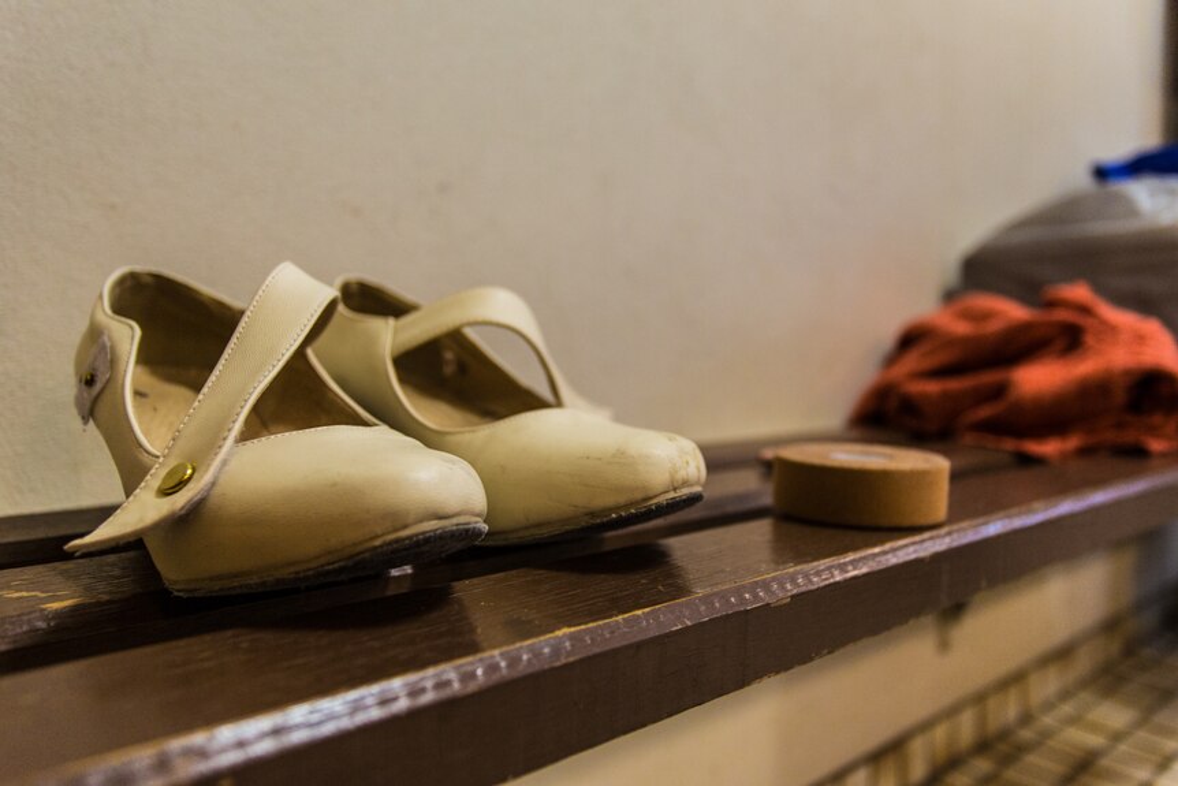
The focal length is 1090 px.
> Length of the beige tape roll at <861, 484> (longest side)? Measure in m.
Around 0.107 metres, longest side.
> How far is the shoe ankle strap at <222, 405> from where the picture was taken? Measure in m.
0.485 metres.
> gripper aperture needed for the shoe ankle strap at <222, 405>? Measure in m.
I'd estimate 0.023 metres.
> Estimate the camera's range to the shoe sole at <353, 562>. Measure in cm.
Somewhere near 45.7 centimetres.
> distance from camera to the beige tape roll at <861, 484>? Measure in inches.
About 25.9 inches.
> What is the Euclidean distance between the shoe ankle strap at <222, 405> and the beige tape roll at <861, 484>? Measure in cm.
37.5 centimetres
